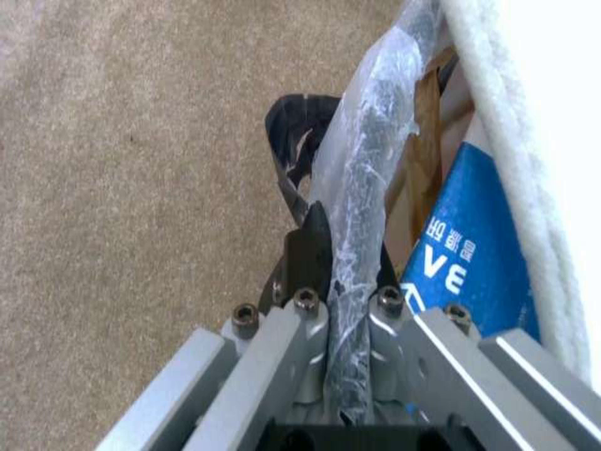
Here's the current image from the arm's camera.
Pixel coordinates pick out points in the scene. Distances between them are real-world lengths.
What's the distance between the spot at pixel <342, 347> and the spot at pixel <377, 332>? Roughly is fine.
0.01 m
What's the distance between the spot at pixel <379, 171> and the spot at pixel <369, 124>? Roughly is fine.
0.01 m
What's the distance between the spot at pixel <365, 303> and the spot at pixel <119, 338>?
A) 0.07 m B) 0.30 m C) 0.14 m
B)
